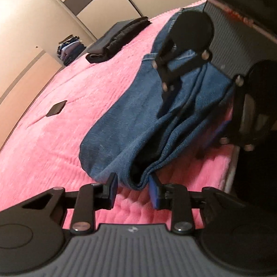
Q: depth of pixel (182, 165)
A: Approximately 20.7 cm.
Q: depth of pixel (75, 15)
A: Approximately 173.6 cm.
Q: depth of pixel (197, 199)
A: Approximately 9.4 cm.
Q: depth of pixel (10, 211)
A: Approximately 6.0 cm.
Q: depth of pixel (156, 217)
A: Approximately 18.1 cm.
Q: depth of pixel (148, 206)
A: Approximately 19.6 cm.
